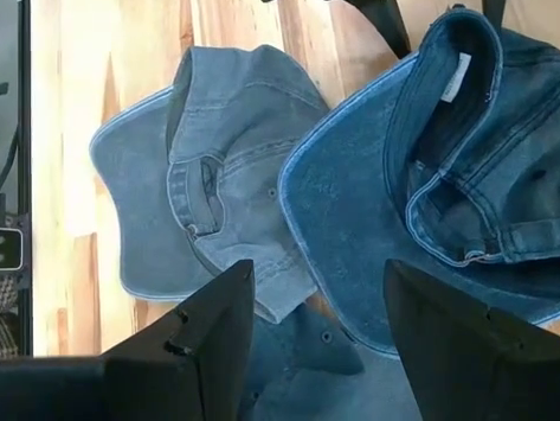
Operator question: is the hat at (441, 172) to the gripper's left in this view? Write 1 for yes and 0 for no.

0

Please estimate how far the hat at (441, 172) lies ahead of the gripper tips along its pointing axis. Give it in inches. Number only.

5.2

